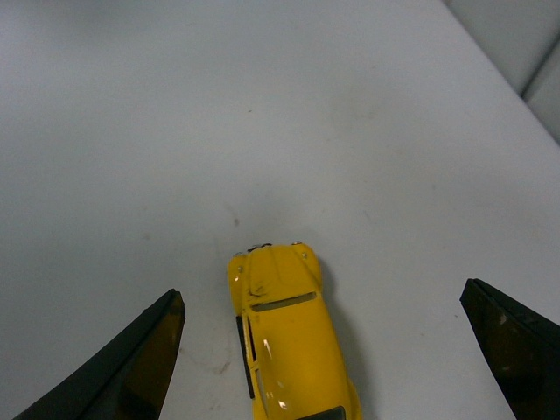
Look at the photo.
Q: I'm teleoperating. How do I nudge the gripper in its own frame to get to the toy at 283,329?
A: Left by 0.006m / down by 0.049m / forward by 0.030m
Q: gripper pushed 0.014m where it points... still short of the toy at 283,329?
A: Yes
